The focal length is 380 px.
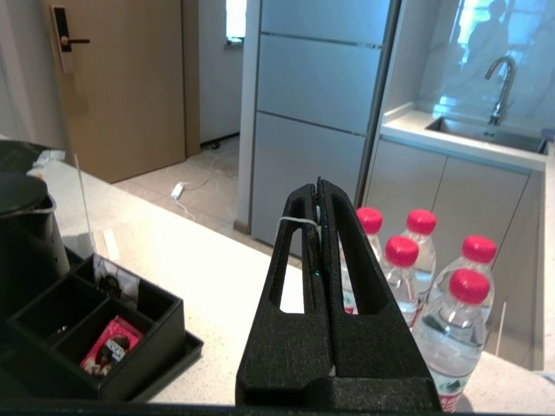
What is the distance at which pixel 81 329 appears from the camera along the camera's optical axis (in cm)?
42.8

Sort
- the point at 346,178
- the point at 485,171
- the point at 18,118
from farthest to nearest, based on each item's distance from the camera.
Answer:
1. the point at 18,118
2. the point at 346,178
3. the point at 485,171

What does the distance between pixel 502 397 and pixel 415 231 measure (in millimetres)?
238

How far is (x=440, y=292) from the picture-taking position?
0.347 meters

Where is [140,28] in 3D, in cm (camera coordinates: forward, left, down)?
(260.9, 95.1, -124.6)

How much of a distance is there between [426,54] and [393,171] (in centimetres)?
63.7

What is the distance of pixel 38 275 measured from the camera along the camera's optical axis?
18.47 inches

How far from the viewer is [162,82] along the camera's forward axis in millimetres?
2862

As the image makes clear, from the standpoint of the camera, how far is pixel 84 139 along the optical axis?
2550mm

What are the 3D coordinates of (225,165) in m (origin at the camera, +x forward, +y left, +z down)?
(3.128, 0.432, -0.354)

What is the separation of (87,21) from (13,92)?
0.676 metres

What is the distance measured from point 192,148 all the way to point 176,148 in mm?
165

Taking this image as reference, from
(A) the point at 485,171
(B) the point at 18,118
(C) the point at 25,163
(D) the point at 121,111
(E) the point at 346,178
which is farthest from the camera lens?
(D) the point at 121,111

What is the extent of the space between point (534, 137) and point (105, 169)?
2607 mm

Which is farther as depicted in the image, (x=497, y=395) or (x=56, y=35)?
(x=56, y=35)

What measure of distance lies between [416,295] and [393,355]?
13.14 inches

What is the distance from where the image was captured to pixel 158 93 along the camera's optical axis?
2862mm

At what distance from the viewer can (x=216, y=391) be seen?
43.9 cm

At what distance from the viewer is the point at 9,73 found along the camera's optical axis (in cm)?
198.3

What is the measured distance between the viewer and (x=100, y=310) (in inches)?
17.42

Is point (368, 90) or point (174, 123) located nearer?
point (368, 90)

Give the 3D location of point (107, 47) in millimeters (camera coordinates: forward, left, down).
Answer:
(2474, 1119, -1057)

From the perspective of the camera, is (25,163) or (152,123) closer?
(25,163)
